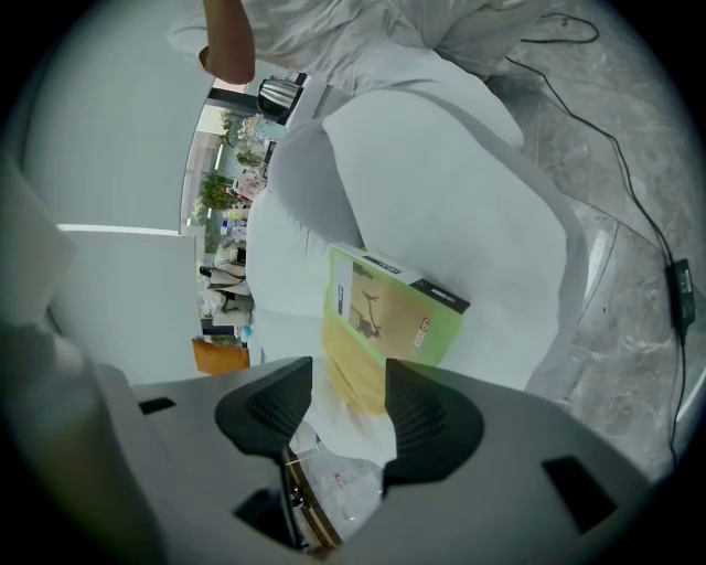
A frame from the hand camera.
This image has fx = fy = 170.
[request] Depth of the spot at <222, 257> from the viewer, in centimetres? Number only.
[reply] 113.3
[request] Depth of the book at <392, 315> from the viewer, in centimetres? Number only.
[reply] 22.4
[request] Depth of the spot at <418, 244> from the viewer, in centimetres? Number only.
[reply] 20.0
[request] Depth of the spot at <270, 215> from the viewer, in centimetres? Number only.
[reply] 44.5
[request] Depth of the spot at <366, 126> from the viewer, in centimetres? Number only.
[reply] 17.3
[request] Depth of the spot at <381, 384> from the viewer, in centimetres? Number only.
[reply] 30.4
